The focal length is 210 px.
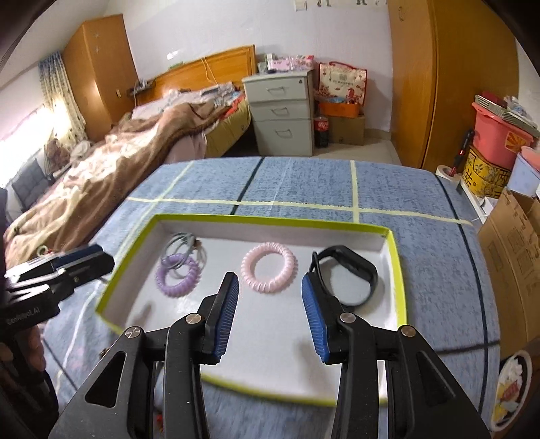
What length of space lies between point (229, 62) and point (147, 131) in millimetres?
855

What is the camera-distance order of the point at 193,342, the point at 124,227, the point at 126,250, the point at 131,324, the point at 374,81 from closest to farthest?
1. the point at 193,342
2. the point at 131,324
3. the point at 126,250
4. the point at 124,227
5. the point at 374,81

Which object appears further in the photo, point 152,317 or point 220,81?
point 220,81

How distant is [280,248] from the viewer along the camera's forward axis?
20.7 cm

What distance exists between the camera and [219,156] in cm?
102.0

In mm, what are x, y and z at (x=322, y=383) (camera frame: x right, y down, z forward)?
(40, 117, 119)

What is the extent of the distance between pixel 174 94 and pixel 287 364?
2.01m

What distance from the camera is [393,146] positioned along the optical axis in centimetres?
132.8

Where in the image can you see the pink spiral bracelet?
(269, 267)

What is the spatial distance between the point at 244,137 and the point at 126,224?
125.3cm

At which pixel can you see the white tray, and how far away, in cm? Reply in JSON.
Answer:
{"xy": [395, 256], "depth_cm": 15.3}

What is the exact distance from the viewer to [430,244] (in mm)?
182

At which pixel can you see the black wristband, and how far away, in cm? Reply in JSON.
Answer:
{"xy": [351, 275], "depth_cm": 17.9}

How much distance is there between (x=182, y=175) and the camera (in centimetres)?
36.7

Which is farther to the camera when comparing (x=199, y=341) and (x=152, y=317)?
(x=152, y=317)

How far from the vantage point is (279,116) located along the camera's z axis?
1.17m

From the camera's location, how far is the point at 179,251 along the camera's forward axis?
23.3 cm

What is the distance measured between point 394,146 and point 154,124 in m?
1.72

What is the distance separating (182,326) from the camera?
7.0cm

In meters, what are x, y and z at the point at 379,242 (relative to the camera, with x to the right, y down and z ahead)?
(0.109, 0.016, 0.184)

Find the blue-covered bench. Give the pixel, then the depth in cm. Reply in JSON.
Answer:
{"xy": [304, 182], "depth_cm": 28.6}
